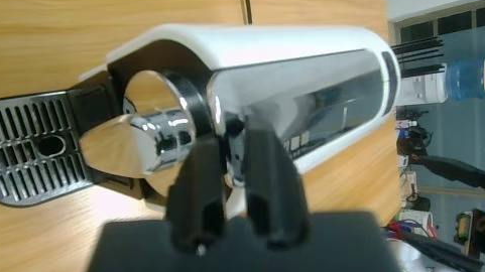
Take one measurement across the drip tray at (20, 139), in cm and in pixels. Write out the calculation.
Actual size ≈ 8.3 cm
Edges: (8, 98), (40, 202)
Size in pixels = √((40 - 8)² + (202 - 98)²) = 109 px
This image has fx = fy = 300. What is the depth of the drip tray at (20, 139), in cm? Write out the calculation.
Depth = focal length × actual size / size in pixels = 300 × 8.3 / 109 = 22.8 cm
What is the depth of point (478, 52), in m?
2.13
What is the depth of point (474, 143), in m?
2.29
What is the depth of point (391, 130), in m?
0.90
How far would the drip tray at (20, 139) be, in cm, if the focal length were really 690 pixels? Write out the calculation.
Depth = focal length × actual size / size in pixels = 690 × 8.3 / 109 = 52.5 cm
